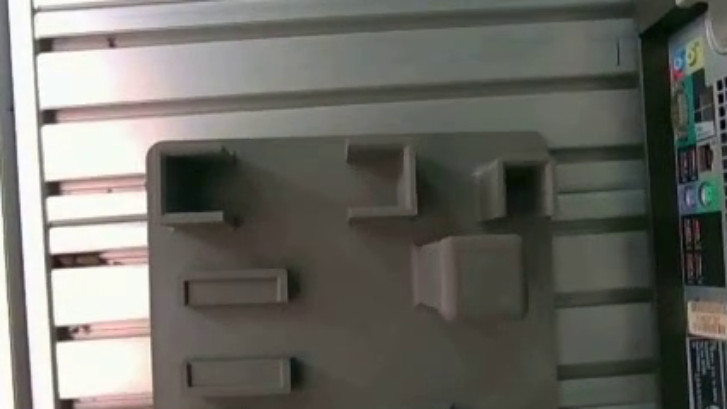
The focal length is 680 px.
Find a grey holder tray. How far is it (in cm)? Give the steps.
Position in the image: (354, 302)
Opposite edges: (153, 338), (553, 326)
Size in pixels = √((553 - 153)² + (338 - 326)²) = 400 px
Physical size ≈ 21.5 cm
Depth = focal length × physical size / size in pixels = 680 × 21.5 / 400 = 36.5 cm
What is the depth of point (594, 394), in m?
0.371
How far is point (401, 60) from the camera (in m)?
0.371
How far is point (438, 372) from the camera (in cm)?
36.4
